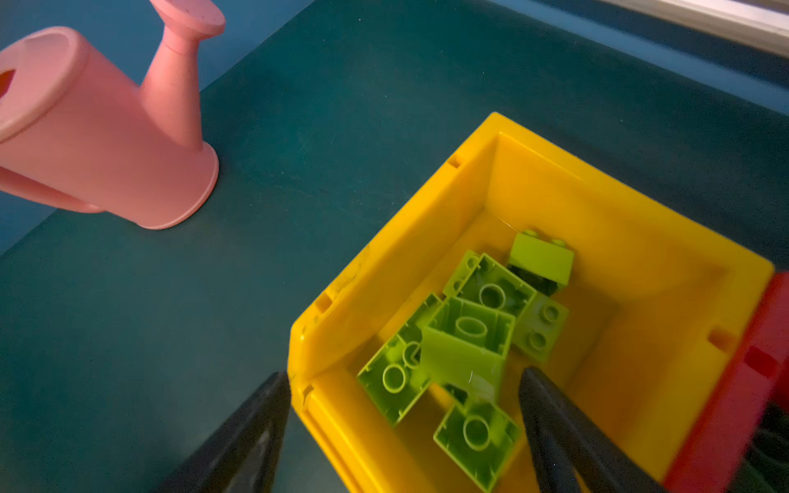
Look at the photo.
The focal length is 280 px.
1. How far ahead, along the approach direction, is the square lime green lego at (478, 434) from the gripper fingers? A rough figure will do.
19 millimeters
2. Find the left/right offset of the square lime green lego at (478, 434) relative to the tips of the gripper. A rough figure will do.
Right: 37 millimeters
3. how far ahead along the gripper direction is the yellow bin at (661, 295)
A rough figure will do.
51 millimeters
4. To center the yellow bin on the gripper's axis, what sideways and vertical motion is required? A rough figure will do.
Right: 130 millimeters, then up: 2 millimeters
